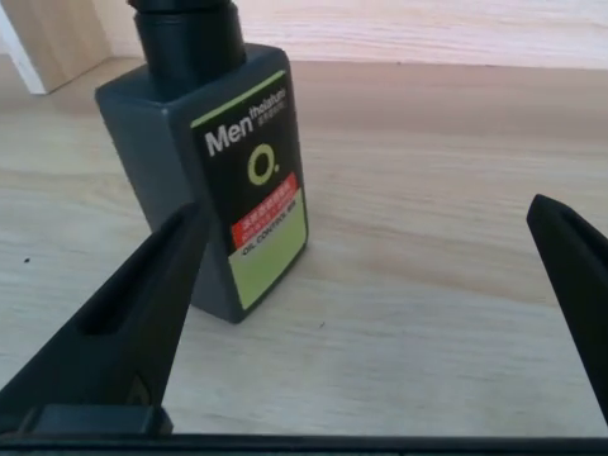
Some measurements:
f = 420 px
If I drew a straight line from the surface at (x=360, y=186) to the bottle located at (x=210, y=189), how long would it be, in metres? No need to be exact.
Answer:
I'd say 0.13 m.
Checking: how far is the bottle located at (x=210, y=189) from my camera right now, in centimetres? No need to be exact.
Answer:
About 15 cm.
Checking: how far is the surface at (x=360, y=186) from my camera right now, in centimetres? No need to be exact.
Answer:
About 26 cm from the camera.
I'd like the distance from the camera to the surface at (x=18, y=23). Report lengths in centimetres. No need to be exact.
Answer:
Around 41 cm.
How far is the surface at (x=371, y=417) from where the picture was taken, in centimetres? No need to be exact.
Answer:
About 16 cm from the camera.
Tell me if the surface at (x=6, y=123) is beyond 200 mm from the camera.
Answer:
Yes
